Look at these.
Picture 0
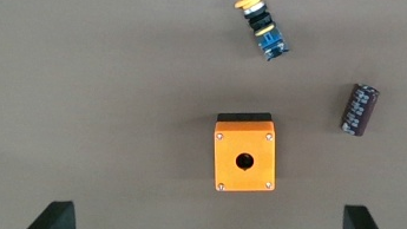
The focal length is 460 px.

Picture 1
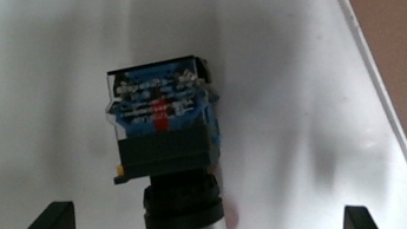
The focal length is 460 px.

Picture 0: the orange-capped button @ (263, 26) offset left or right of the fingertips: 38 millimetres right
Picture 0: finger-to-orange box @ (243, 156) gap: 400 millimetres
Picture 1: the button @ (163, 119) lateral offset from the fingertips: 18 millimetres left
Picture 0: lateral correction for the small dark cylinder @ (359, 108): right
